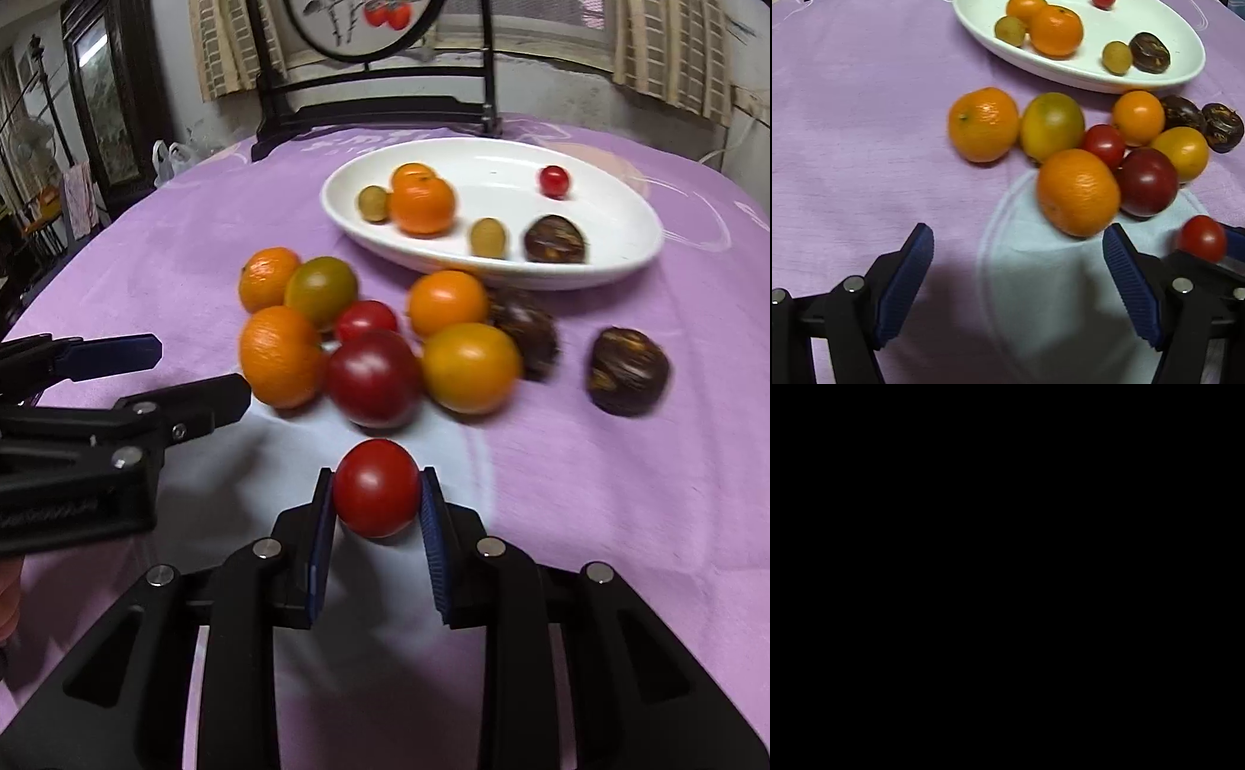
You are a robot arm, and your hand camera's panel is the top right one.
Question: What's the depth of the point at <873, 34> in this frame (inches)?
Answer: roughly 9.1 inches

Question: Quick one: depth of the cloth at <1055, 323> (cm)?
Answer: roughly 13.1 centimetres

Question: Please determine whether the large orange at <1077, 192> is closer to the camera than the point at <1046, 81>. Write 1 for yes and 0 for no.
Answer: 1

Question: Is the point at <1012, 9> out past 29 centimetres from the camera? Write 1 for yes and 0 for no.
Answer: 0

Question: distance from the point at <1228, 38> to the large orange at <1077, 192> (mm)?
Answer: roughly 394 millimetres

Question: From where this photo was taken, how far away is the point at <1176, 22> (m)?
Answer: roughly 0.248 metres

